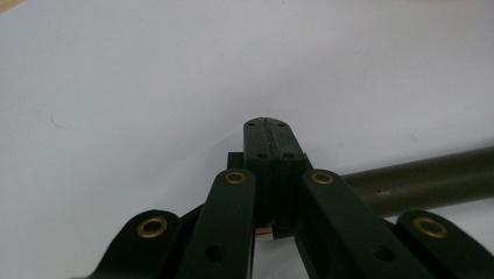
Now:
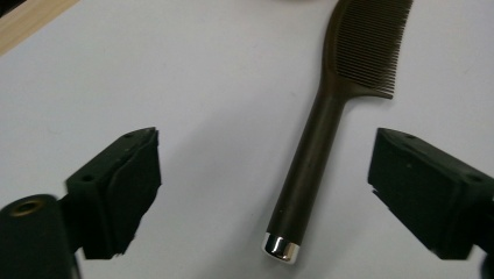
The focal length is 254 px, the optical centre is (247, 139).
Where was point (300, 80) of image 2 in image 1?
[426, 118]
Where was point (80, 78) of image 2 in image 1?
[104, 57]
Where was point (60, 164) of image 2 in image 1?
[58, 176]
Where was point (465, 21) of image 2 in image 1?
out of view
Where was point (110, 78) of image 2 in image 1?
[143, 63]
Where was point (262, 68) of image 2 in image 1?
[367, 87]
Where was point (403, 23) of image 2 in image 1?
out of view
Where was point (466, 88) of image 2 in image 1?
out of view
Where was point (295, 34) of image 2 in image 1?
[421, 44]
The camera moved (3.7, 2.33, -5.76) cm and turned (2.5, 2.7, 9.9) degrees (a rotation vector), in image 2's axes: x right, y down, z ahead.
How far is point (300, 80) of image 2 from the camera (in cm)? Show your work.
Same point in image 1: (426, 118)
Lens distortion: small
With the camera's turn undone = (426, 118) rotated by (-2.5, -2.7, -9.9) degrees = (403, 101)
Disparity in x = 403 - 300 = 103 px
Pixels from centre = 403 - 247 = 156 px
Depth = (focal length * move right - pixels from centre * move ahead) / disparity = (254 * 3.7 - 156 * (-5.76)) / 103 = (939.8 - (-898.56)) / 103 = 1838.36 / 103 = 17.8 cm
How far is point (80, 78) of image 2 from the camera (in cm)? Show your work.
Same point in image 1: (104, 57)
Lens distortion: small
With the camera's turn undone = (104, 57) rotated by (-2.5, -2.7, -9.9) degrees = (78, 94)
Disparity in y = 94 - 78 = 16 px
Pixels from centre = 94 - 139 = -45 px
Depth = (focal length * move down - pixels from centre * move ahead) / disparity = (254 * 2.33 - (-45) * (-5.76)) / 16 = (591.82 - 259.2) / 16 = 332.62 / 16 = 20.8 cm
